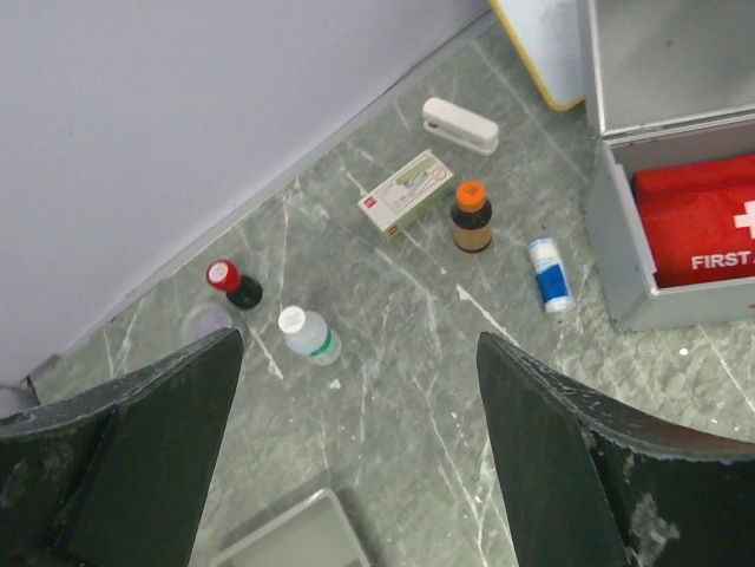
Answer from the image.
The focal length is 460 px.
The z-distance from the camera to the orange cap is 46.6 centimeters.
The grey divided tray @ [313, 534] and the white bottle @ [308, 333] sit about 20.6 centimeters from each other.
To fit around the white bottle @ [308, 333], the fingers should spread 4.3 centimeters.
